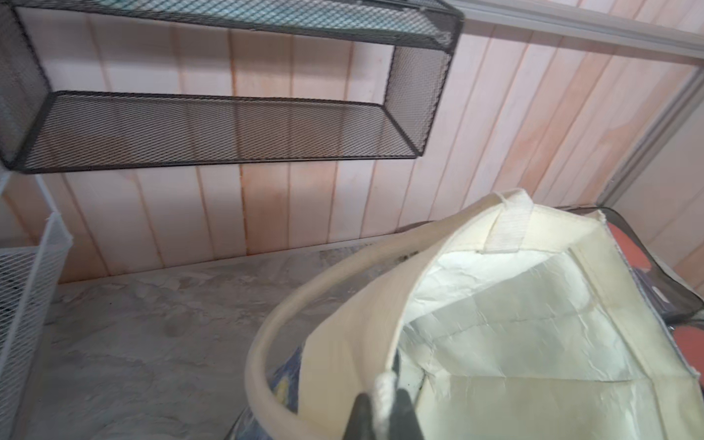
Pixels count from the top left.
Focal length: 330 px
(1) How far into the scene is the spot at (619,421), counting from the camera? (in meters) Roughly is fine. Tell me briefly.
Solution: Roughly 0.21 m.
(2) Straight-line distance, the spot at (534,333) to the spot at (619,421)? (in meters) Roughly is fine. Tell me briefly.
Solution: About 0.07 m.
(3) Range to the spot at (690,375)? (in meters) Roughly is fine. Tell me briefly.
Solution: About 0.20 m.
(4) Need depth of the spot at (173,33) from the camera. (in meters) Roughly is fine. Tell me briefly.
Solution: I'd say 0.35 m.
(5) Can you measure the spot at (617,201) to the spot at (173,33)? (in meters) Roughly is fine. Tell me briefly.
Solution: Straight line: 0.97 m.
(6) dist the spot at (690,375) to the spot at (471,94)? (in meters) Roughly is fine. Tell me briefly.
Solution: Around 0.41 m.
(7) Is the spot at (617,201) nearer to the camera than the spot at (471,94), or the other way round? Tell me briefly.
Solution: The spot at (471,94) is closer to the camera.
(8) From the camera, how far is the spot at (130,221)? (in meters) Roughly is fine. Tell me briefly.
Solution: Roughly 0.47 m.
